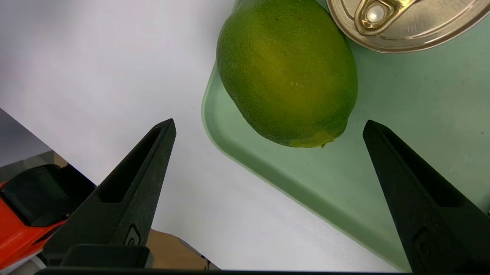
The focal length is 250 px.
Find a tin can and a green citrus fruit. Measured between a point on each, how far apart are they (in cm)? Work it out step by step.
Tin can: at (405, 22), depth ≈ 10.3 cm
Green citrus fruit: at (287, 72), depth ≈ 10.1 cm
Gap across the image ≈ 5.4 cm
Depth gap = 10.3 − 10.1 = 0.2 cm
Total distance = √(gap across the image² + depth gap²) = √(5.4² + 0.2²) = 5.4 cm
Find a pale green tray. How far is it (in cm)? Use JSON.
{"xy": [352, 186], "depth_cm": 17.2}
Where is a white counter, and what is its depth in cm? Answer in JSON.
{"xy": [95, 65], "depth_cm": 24.6}
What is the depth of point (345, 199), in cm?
17.7
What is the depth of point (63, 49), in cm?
25.9
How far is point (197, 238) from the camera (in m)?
0.270
